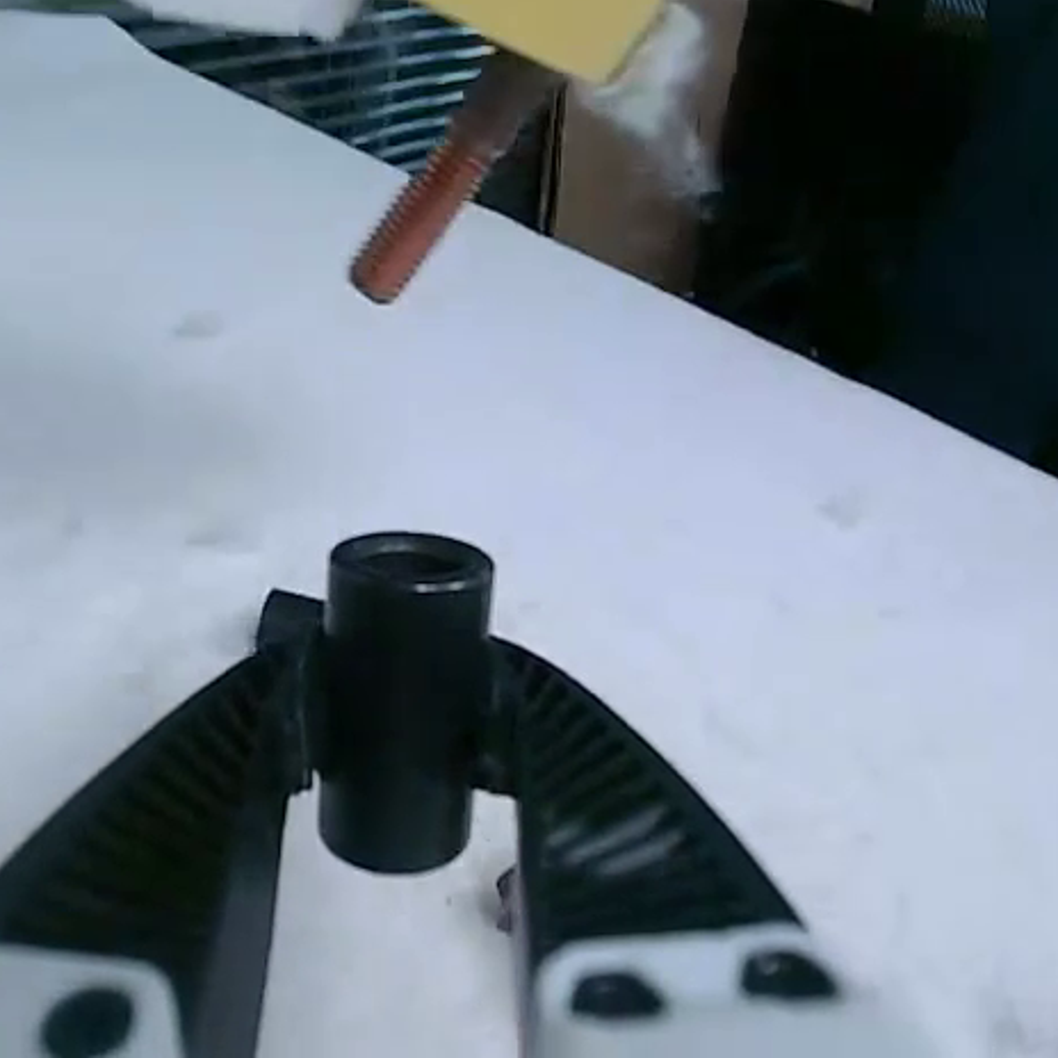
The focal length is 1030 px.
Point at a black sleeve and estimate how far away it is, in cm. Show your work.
Position in the image: (407, 694)
Opposite edges: (395, 874), (410, 535)
Size in the image = √((410 − 395)² + (874 − 535)²) = 339 px
Physical size ≈ 4.2 cm
Distance from the camera = focal length × physical size ÷ size in the image = 1030 × 4.2 ÷ 339 = 12.8 cm
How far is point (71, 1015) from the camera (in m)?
0.073
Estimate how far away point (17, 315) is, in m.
0.377
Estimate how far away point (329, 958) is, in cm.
20.8
